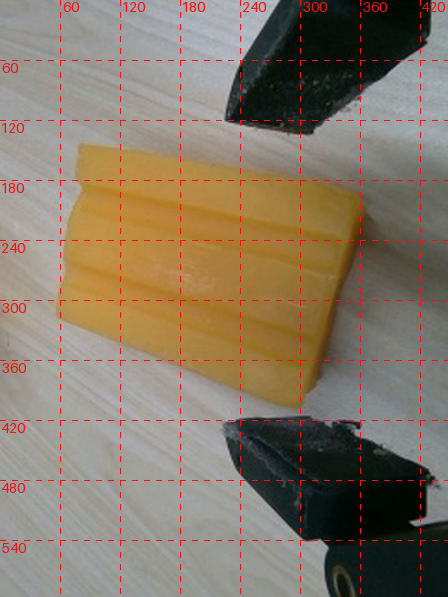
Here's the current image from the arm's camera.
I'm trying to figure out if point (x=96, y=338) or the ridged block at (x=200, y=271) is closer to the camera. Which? the ridged block at (x=200, y=271)
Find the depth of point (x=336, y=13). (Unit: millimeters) around 67 millimetres
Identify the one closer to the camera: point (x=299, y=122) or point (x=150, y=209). point (x=299, y=122)
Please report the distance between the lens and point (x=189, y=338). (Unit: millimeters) around 141 millimetres
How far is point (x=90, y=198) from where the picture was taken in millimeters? around 156 millimetres
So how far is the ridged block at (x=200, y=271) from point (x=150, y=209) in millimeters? around 30 millimetres
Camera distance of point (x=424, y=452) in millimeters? around 143 millimetres
